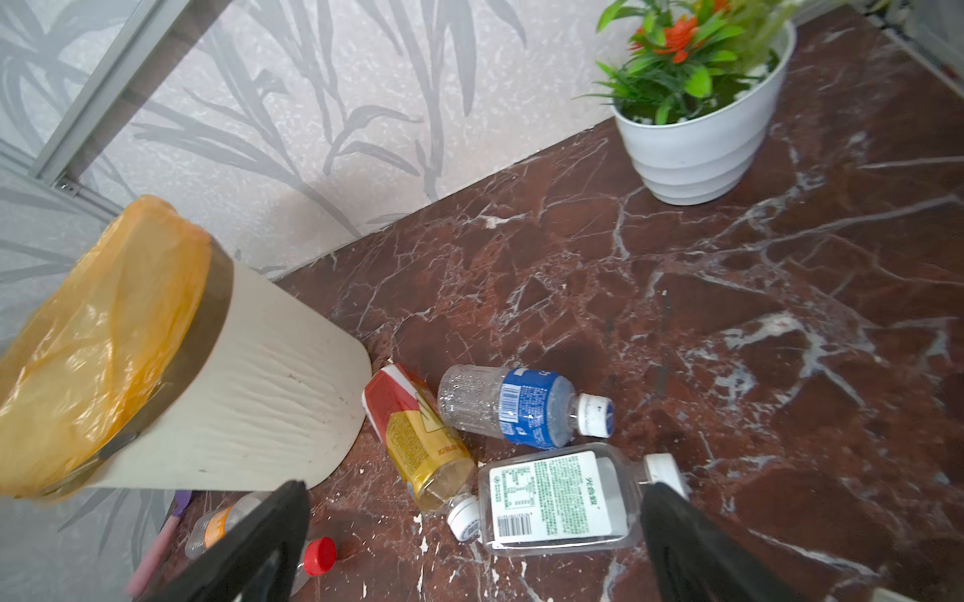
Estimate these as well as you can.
If you were moving the potted plant instead, would you move it right or left, as the camera sees it, to put it dead centre? Answer: left
If you covered the left half of this photo with your hand, would most of the potted plant still be visible? Answer: yes
